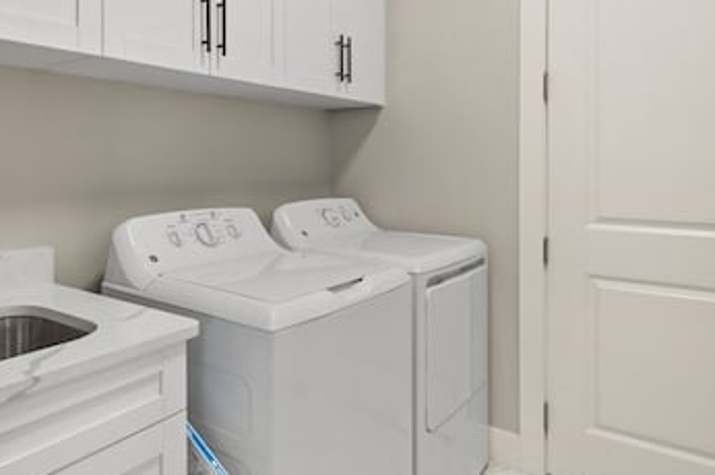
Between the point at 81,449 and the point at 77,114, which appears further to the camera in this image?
the point at 77,114

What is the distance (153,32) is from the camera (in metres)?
1.42

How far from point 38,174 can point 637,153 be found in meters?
2.02

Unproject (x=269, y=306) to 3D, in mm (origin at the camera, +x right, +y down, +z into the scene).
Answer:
(-202, 150, 1274)

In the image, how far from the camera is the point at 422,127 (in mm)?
2565

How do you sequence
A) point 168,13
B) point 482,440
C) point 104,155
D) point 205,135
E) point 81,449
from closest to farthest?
point 81,449
point 168,13
point 104,155
point 205,135
point 482,440

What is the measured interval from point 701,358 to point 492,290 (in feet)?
2.32

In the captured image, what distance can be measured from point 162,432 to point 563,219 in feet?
5.67

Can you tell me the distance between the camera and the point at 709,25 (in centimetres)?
205

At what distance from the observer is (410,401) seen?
1.84 meters

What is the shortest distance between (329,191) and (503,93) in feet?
3.04

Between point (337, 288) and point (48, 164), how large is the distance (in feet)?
2.99

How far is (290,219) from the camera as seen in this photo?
2248 millimetres

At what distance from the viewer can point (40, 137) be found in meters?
1.52

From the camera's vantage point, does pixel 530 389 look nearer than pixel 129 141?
No

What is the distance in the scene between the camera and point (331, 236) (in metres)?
2.38

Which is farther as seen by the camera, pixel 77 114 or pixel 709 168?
pixel 709 168

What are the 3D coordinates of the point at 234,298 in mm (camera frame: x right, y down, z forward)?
(-296, 140, 1334)

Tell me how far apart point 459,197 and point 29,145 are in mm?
1697

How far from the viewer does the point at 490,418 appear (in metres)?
2.55

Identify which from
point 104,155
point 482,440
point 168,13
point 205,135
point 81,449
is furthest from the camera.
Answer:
point 482,440

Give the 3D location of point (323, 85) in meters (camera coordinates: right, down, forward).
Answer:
(-0.14, -0.59, 2.18)

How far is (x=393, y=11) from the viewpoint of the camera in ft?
8.46
